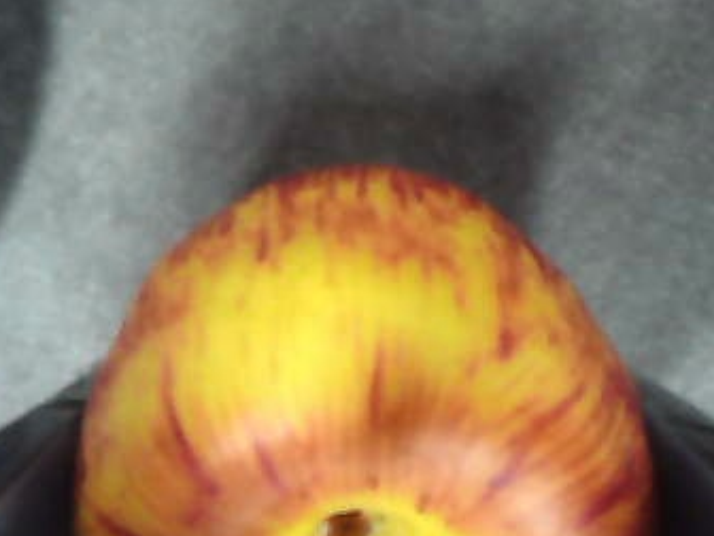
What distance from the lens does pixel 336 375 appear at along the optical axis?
9.0 centimetres

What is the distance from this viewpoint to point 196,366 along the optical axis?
9.3 cm

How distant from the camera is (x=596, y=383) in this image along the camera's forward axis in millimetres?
100

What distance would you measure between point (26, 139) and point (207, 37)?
34 millimetres

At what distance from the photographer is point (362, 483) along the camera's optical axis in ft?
0.298

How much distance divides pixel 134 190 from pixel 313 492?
0.264ft

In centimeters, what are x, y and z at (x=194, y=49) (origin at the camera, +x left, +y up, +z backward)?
(2.6, 3.4, -15.0)

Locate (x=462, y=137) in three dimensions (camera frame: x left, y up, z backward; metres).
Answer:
(-0.017, 0.021, -0.153)

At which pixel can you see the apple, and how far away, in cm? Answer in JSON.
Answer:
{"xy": [368, 430], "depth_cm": 8.9}

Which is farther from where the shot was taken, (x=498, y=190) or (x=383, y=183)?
(x=498, y=190)

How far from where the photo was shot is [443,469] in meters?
0.091

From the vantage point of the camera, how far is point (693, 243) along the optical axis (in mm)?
157

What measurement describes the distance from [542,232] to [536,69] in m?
0.027

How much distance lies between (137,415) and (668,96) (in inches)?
3.89

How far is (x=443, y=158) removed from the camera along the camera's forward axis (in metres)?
0.154

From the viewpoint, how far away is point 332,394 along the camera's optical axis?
8.9 cm

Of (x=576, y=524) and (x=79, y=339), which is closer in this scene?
(x=576, y=524)
